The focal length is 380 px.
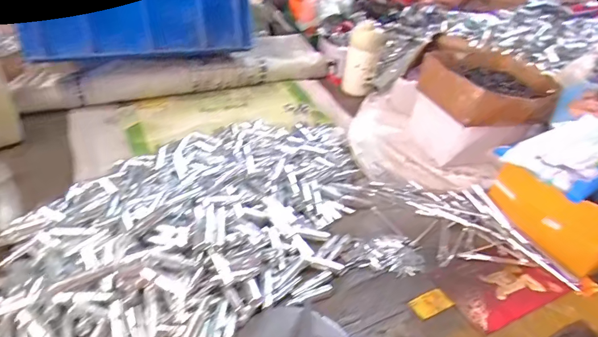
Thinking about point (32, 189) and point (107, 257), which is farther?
point (32, 189)

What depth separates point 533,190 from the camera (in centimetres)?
45.9

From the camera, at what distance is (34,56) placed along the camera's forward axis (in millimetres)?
586

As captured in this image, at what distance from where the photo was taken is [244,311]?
0.370m

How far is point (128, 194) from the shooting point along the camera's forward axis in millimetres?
454

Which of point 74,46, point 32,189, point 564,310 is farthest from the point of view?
point 74,46

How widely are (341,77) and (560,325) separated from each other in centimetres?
59.4

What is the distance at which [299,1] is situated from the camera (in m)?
0.901

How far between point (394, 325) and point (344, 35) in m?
0.684

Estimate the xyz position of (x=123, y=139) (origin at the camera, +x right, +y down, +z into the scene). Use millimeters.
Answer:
(-285, -46, 608)

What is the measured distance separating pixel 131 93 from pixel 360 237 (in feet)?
1.665

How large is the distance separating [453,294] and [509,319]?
5.9 centimetres

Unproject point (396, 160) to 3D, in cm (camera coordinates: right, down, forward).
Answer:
(16.1, -1.3, 62.2)

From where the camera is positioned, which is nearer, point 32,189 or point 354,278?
point 354,278

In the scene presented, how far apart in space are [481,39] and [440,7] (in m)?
0.424

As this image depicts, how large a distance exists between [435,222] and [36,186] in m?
0.540

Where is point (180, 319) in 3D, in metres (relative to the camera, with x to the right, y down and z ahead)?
(-0.108, 0.137, 0.343)

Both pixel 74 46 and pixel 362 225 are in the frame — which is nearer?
pixel 362 225

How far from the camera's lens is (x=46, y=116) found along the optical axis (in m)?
0.637

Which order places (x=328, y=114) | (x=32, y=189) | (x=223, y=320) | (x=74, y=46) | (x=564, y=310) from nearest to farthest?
(x=223, y=320)
(x=564, y=310)
(x=32, y=189)
(x=74, y=46)
(x=328, y=114)

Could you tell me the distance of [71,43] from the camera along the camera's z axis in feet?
1.993

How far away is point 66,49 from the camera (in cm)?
60.7

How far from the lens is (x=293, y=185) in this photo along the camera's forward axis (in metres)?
0.513
